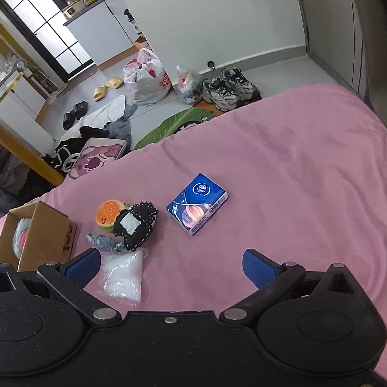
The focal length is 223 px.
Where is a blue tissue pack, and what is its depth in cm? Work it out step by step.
Pixel: (197, 203)
Edge pixels: (178, 222), (216, 183)
Span in the image = √((216 − 178)² + (222 − 183)²) = 54 px
Real span ≈ 7.1 cm
Distance from the camera = focal length × real span / span in the image = 223 × 7.1 / 54 = 29.3 cm
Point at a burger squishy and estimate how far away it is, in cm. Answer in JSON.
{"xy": [108, 213], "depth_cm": 33.1}
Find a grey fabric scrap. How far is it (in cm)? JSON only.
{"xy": [105, 243], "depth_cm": 28.5}
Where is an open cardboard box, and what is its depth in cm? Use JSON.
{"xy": [51, 235], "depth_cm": 32.8}
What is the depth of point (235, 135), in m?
0.323
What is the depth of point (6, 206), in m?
1.161
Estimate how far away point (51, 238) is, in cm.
32.6
